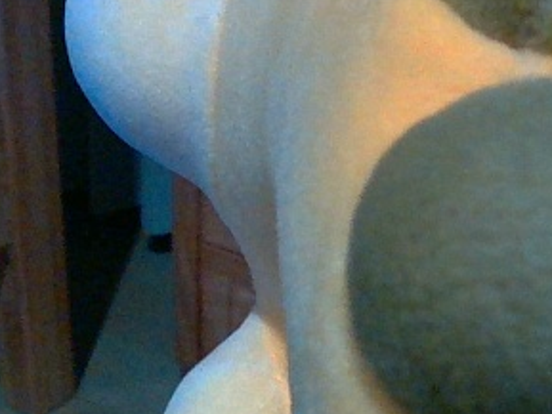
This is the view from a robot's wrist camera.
Need to know if the spot at pixel <497, 37> is further from the camera than the spot at pixel <41, 365>.
A. No
B. Yes
A
Need to know if the spot at pixel <12, 268> is further from the camera than the spot at pixel <373, 369>.
A. No
B. Yes
B
What is the distance between the camera and the spot at pixel <430, 331>?
A. 125 mm
B. 62 mm
B
i need the depth for the spot at pixel <392, 298>
A. 66 mm
B. 21 mm
C. 37 mm
D. 116 mm
A
How far is the spot at pixel <518, 33> from me, looking through this camera?
A. 61 mm
B. 104 mm
C. 36 mm
A
